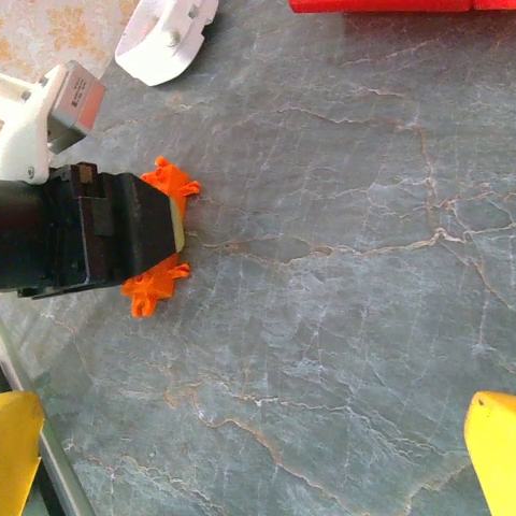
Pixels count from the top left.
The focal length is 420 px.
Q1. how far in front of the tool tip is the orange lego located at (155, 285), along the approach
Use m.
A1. 0.169 m

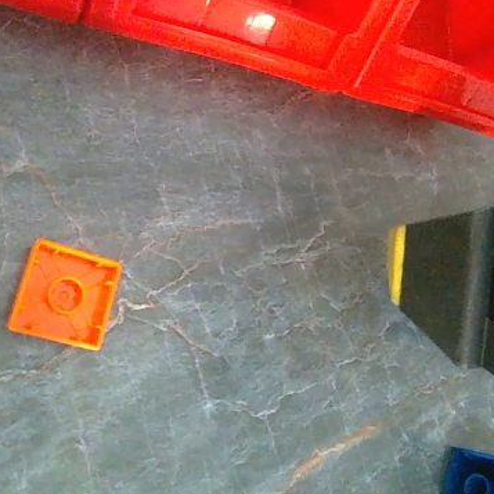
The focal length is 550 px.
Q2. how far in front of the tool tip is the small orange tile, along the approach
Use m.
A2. 0.090 m

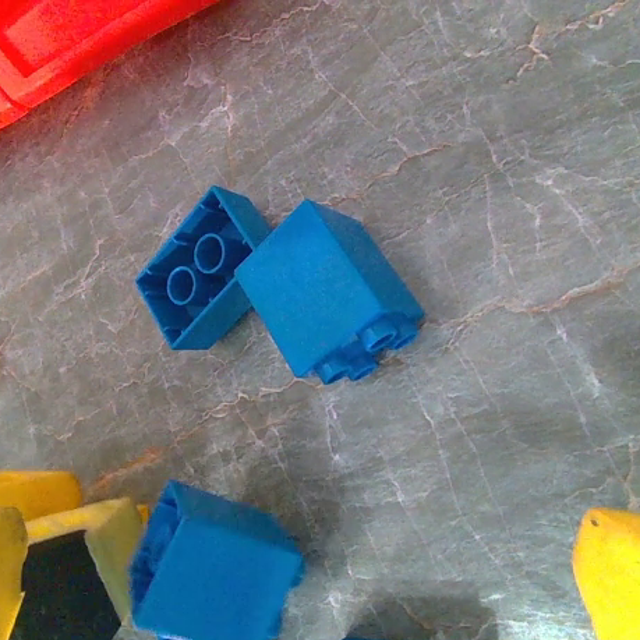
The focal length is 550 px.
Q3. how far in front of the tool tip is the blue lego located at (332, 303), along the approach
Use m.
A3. 0.063 m

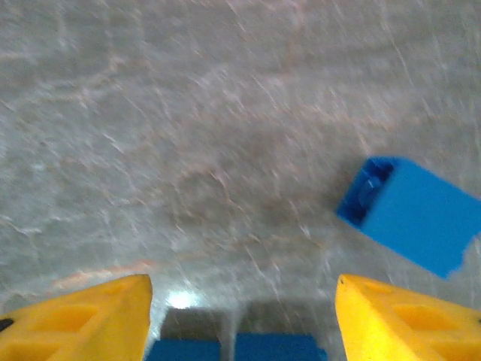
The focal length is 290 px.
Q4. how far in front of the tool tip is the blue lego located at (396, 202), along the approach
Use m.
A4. 0.023 m

